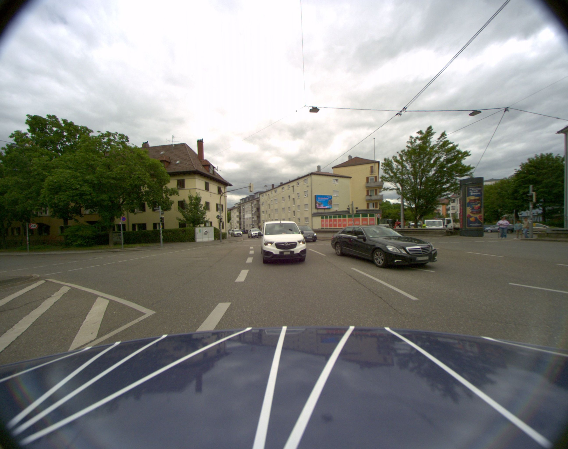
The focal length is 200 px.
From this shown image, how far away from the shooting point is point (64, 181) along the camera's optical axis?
1565cm

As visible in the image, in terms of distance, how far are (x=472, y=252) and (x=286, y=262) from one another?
30.3 ft

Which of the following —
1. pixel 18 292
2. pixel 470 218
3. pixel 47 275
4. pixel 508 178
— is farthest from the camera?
pixel 508 178

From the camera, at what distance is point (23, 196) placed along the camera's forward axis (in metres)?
17.9

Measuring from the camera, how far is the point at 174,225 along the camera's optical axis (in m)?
27.4

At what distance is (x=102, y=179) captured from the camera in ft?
55.7

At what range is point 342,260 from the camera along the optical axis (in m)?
8.68

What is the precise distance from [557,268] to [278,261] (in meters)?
9.31

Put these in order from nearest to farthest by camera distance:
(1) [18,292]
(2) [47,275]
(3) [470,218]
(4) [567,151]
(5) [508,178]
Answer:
(1) [18,292]
(2) [47,275]
(3) [470,218]
(4) [567,151]
(5) [508,178]

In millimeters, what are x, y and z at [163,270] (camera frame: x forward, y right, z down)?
(8383, -5112, 1830)

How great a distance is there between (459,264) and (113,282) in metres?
12.1

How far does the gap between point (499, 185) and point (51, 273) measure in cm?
6783

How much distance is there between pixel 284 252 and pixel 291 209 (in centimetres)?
4201

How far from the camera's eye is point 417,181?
20.3m

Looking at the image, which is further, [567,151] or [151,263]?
[567,151]

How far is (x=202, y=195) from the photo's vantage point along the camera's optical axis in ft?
92.1

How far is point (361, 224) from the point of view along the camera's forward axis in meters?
31.4

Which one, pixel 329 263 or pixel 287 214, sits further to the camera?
pixel 287 214

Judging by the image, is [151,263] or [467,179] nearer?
[151,263]

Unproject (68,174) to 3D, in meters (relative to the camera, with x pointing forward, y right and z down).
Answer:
(16.66, -18.13, -4.34)

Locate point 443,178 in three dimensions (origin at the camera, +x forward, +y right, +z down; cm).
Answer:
(2023, 1606, -485)

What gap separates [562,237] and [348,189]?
35.5 meters

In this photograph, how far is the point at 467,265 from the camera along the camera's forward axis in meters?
7.16
